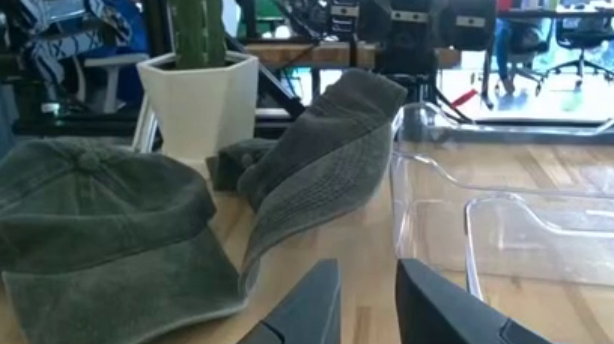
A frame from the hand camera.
Laying a cloth over one half of the frame, left or right, which half leaves the brim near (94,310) uncovered? -> Right
If the hat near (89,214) switched sides relative to the gripper, would it end up on the camera's left? -> No
For 'the gripper does not have the hat on its ___ side' to be inaccurate in the camera view, which word goes in the blank, right or left? -> Left
A stop to keep the brim from being dragged toward the gripper should go on which side of the brim, left or right, in the camera's view? -> Right
